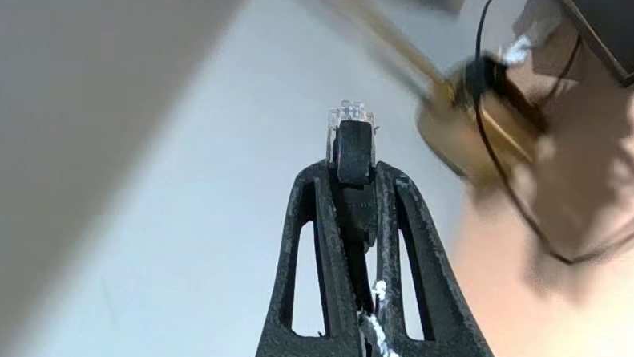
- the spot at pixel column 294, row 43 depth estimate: 62.3 centimeters
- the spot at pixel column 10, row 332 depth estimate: 36.7 centimeters
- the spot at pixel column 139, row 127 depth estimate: 47.6 centimeters
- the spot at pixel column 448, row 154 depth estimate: 67.9 centimeters
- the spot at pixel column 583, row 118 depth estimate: 61.7 centimeters
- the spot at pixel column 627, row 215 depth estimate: 49.3 centimeters
